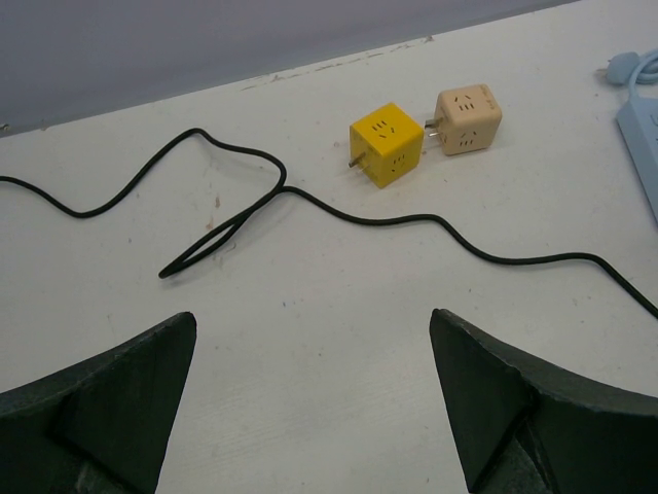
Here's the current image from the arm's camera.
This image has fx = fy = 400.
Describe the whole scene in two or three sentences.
A long dark cord winds across a scuffed white surface, with a loop in it on the left. Behind it sit a yellow cube and a beige cube, both with metal prongs and socket slots, and part of a light blue power strip with its plug shows at the right edge. Two dark gripper fingers reach in from the bottom.
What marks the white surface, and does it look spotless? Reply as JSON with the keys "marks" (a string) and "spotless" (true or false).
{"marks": "small specks and scuffs", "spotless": false}
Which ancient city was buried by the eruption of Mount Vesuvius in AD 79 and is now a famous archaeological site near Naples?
The city was Pompeii.
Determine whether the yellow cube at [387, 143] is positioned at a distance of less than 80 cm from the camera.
Yep.
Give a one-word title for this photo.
Electrical
